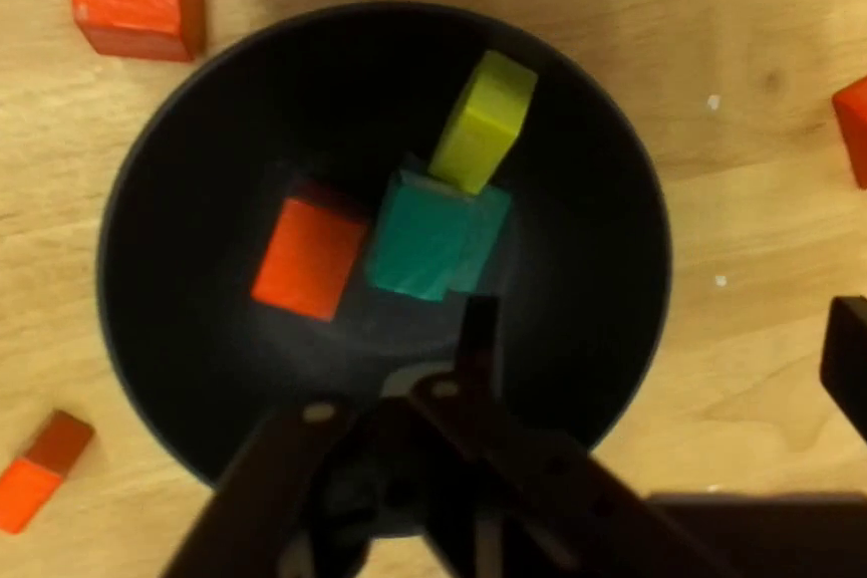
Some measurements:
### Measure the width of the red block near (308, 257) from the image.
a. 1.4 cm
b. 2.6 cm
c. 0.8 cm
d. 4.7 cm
b

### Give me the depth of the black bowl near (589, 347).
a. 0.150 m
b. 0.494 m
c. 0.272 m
c

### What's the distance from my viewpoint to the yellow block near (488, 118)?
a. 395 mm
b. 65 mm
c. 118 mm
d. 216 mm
d

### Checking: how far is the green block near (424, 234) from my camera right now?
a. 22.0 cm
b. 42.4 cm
a

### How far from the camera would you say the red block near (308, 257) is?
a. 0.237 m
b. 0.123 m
a

